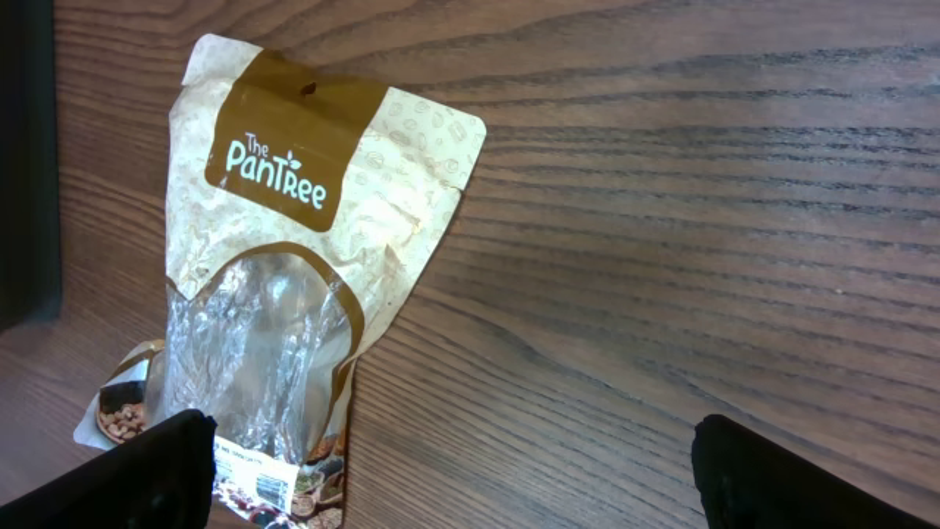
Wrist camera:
For alignment with the gripper, which side of the frame should the packet seen at (320, 160) be shifted toward?
Answer:
right
Identify the direction, left or right, in which the barcode seen at (269, 485) must move to be horizontally centred in the picture.
Answer:
right
Is the barcode seen at (269, 485) down or up from the packet seen at (320, 160), going by the image?
Answer:
down
